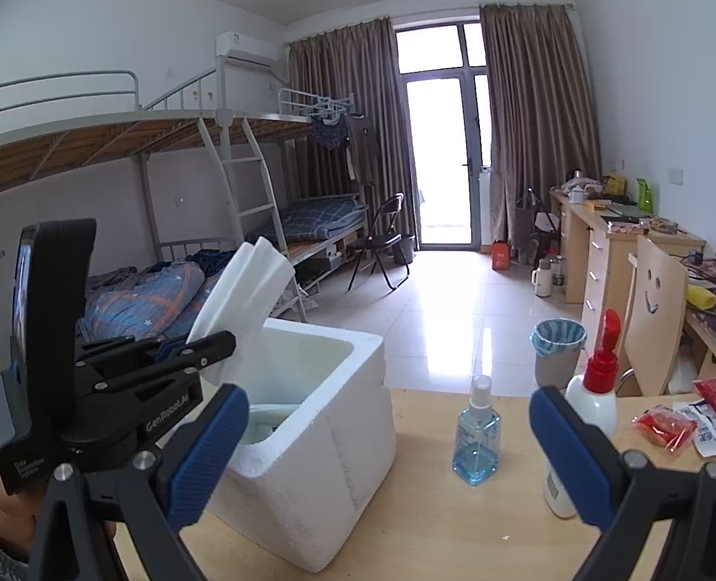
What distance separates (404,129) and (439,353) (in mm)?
2498

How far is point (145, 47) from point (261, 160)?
1684mm

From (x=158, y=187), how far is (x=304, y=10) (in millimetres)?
2707

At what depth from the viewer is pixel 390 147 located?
3369mm

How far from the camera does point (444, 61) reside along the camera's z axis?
2.95 m

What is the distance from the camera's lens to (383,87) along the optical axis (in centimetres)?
316.2

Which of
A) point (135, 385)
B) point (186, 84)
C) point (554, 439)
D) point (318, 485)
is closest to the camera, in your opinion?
point (554, 439)

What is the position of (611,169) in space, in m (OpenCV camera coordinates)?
(2.185, -1.075, 2.203)

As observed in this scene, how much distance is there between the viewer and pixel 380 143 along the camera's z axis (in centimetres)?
338.0

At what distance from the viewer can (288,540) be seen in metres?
0.20

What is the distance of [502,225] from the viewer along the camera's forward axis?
314.3 centimetres

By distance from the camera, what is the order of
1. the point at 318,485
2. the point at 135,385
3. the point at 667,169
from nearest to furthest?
the point at 135,385, the point at 318,485, the point at 667,169

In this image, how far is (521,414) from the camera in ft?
1.24

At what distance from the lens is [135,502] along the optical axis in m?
0.05

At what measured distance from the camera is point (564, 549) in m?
0.19

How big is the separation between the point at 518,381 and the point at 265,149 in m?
3.33

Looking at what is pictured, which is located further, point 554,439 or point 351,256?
point 351,256

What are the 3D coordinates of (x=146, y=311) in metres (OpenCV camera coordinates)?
(-0.887, 0.087, 1.215)

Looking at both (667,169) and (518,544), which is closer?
(518,544)

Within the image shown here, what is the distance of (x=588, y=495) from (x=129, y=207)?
8.988 feet

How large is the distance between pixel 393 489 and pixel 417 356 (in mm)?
1587

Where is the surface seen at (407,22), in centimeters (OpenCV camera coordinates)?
(45.9, -292.9, 281.3)

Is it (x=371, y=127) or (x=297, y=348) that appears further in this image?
(x=371, y=127)
